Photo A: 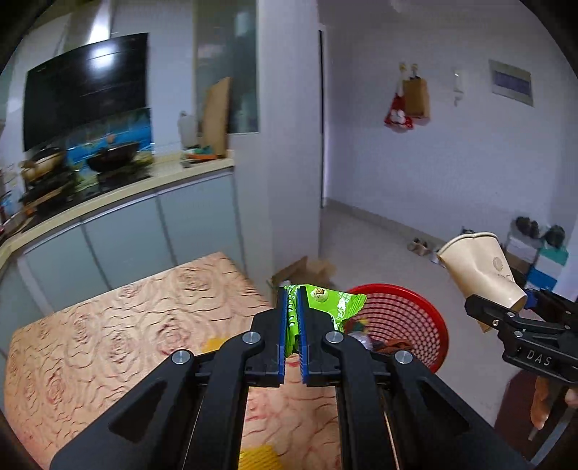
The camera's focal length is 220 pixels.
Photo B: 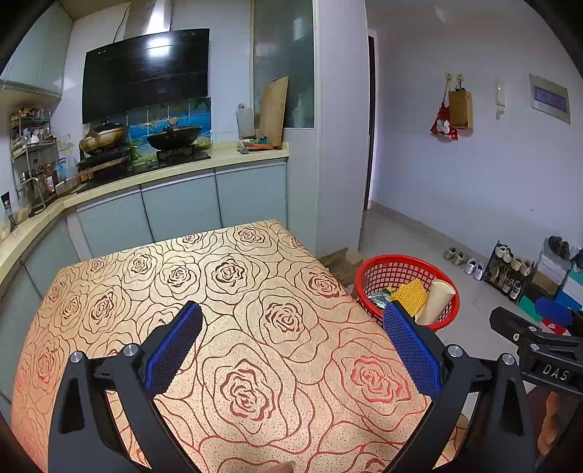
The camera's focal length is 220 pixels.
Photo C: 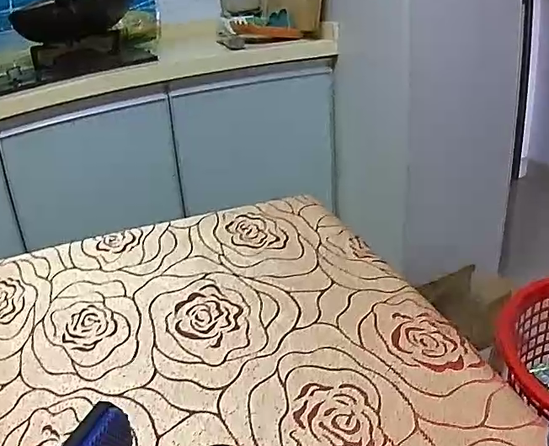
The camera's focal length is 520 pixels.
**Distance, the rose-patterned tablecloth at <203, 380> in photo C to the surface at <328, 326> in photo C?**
10.1 centimetres

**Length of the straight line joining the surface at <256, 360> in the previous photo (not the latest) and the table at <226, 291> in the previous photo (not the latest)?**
14.0 centimetres

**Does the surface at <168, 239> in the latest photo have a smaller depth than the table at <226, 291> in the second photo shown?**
no

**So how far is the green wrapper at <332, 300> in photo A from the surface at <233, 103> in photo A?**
102.4 centimetres

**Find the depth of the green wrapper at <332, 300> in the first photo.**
12.7 centimetres

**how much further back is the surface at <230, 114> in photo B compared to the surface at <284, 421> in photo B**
117.6 centimetres

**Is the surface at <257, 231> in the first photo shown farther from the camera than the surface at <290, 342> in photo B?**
yes

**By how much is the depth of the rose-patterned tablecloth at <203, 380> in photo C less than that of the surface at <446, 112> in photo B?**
95.1 centimetres

